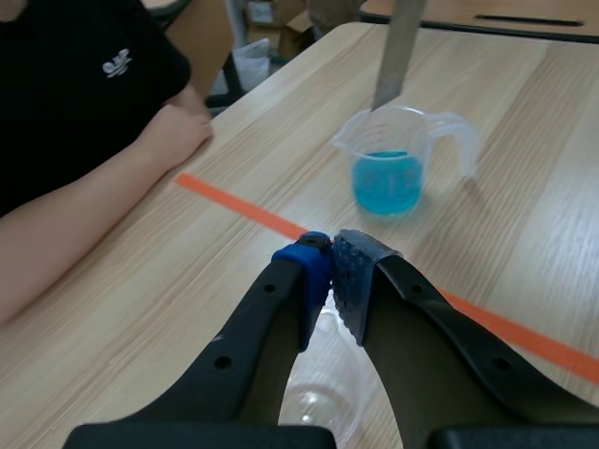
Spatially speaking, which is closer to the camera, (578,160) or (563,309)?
(563,309)

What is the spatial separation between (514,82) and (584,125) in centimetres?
12.9

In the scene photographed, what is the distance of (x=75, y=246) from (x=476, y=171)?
1.533 feet

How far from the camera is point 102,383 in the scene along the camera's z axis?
336 mm

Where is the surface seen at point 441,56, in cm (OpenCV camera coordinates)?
(23.8, -28.3, 63.7)

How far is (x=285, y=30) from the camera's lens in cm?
204.6

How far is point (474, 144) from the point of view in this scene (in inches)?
15.21

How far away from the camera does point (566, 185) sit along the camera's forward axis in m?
0.403

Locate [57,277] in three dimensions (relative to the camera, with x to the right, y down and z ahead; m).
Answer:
(-0.273, 0.059, 0.424)

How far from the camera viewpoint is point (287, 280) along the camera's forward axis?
0.316ft

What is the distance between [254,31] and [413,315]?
2.382m

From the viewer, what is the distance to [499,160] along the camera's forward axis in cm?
44.6

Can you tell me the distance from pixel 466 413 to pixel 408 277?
0.116 feet

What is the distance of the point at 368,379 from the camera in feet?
0.985

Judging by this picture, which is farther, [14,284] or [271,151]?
[271,151]

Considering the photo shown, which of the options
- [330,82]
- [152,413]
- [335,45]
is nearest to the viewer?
[152,413]

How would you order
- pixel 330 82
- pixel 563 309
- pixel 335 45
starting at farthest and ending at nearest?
pixel 335 45, pixel 330 82, pixel 563 309

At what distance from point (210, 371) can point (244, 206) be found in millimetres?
405

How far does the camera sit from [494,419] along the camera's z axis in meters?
0.060

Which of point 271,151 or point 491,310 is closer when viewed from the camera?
point 491,310

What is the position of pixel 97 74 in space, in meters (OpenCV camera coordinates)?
(-0.290, -0.216, 0.547)

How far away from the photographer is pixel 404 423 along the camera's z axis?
9.2 cm

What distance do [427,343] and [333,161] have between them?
43.0 cm
